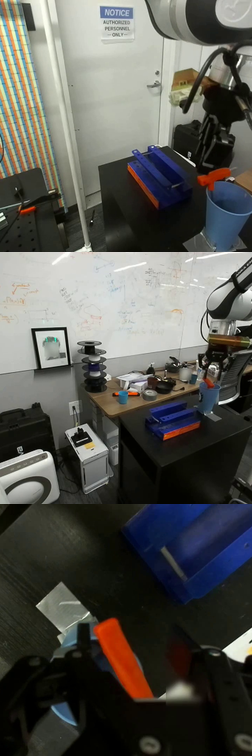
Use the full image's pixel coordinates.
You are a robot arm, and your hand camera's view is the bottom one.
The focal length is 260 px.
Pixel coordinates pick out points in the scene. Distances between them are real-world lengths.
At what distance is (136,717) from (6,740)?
1.53 inches

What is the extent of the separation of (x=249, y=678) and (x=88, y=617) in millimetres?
232

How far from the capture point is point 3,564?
0.965ft

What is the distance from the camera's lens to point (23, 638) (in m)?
0.318

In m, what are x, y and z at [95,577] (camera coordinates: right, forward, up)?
(-0.038, 0.318, 0.065)

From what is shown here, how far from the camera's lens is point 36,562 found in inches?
11.85

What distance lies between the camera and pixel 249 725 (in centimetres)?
7.9

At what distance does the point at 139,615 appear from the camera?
0.338 m

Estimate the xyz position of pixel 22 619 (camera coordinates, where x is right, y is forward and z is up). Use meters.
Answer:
(-0.131, 0.313, 0.013)

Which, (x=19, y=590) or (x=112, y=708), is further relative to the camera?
(x=19, y=590)

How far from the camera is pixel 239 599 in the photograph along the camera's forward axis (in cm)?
35.7

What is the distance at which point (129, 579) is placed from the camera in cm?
32.6

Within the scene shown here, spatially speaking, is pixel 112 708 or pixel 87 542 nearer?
pixel 112 708

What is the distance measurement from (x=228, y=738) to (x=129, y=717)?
26mm

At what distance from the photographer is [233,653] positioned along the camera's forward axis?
0.904m

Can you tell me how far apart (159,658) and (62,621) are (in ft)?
0.461
